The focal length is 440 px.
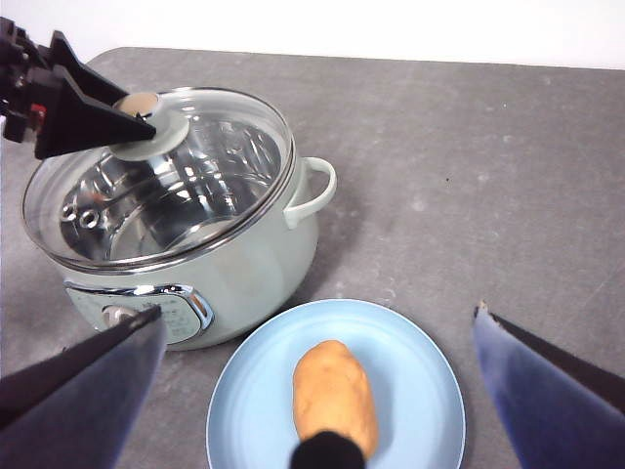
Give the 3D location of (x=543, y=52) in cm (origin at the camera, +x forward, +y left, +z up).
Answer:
(64.7, -32.6, 26.5)

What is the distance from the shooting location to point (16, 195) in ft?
2.062

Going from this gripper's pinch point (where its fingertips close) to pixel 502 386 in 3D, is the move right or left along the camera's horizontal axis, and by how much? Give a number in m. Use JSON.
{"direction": "right", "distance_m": 0.047}

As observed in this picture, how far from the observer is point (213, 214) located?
0.496m

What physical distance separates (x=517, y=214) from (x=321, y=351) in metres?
0.277

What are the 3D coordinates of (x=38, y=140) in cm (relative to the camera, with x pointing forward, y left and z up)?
(31.8, 20.3, 6.7)

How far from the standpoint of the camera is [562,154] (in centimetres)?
53.1

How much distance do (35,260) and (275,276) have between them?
13.34 inches

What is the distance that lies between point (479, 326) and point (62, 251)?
0.338 metres

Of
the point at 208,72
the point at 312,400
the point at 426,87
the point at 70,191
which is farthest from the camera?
the point at 208,72

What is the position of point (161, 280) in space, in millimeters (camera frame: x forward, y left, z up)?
(329, 118, -36)

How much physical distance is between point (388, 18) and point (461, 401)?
58.7 cm

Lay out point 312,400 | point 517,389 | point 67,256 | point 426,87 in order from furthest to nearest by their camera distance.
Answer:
point 426,87 > point 67,256 > point 312,400 > point 517,389

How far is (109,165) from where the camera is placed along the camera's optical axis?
442mm

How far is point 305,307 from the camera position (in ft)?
1.345

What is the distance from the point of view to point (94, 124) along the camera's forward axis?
334mm

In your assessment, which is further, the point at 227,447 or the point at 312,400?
the point at 227,447

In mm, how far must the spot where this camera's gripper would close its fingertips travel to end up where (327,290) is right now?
318

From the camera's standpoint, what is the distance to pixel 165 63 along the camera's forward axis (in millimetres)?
861

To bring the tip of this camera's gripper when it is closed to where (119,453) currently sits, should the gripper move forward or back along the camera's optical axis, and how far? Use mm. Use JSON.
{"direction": "back", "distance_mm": 27}

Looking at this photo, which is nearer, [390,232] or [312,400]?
[312,400]

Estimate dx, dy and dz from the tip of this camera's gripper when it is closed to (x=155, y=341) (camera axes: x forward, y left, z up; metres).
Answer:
(-0.013, 0.045, -0.004)

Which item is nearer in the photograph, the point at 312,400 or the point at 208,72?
the point at 312,400

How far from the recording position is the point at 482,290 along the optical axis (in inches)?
16.69

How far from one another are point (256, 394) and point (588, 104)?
557 mm

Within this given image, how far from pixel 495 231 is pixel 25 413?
461 mm

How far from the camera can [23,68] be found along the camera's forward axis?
0.999ft
